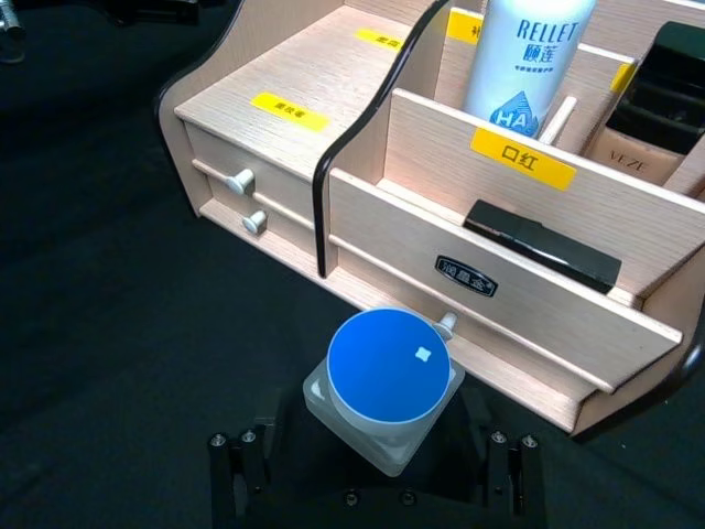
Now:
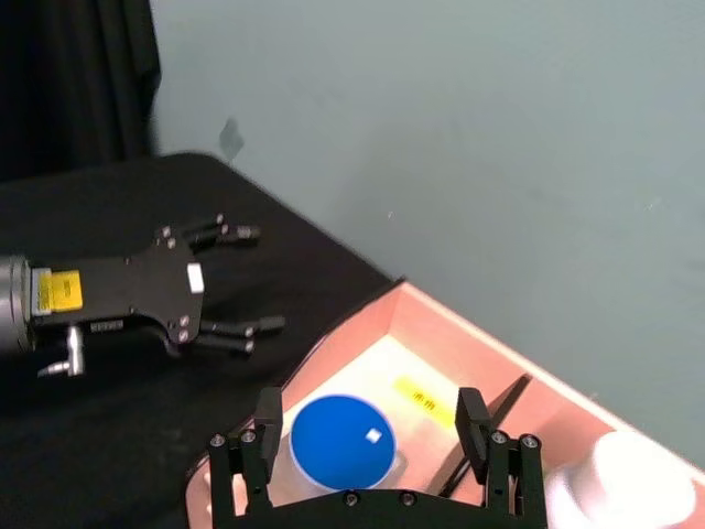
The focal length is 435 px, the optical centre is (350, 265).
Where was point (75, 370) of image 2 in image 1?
[9, 22]
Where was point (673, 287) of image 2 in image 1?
out of view
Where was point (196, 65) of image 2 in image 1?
out of view
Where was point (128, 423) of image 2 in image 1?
[111, 149]
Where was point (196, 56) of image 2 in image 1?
out of view
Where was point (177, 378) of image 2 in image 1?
[150, 112]
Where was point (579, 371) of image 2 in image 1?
hidden
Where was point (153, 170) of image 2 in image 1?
out of view
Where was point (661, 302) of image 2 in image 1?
out of view
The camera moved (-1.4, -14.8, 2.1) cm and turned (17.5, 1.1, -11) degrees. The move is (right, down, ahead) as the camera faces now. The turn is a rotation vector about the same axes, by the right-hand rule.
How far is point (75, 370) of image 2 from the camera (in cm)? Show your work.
In image 1: (9, 22)
Lens distortion: small
Without the rotation = (9, 22) rotated by (-17.5, -1.1, 11) degrees = (75, 121)
Parallax in y = 121 - 370 = -249 px
Pixels from centre = 121 - 265 = -144 px
Depth = (focal length · move down - pixels from centre · move ahead) / parallax = (435 · (-14.8) - (-144) · 2.1) / (-249) = (-6438 - (-302.4)) / (-249) = -6135.6 / (-249) = 24.6 cm
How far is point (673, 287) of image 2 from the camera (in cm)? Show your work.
In image 1: out of view, so can't triangulate
Depth by eye ≈ 35.5 cm
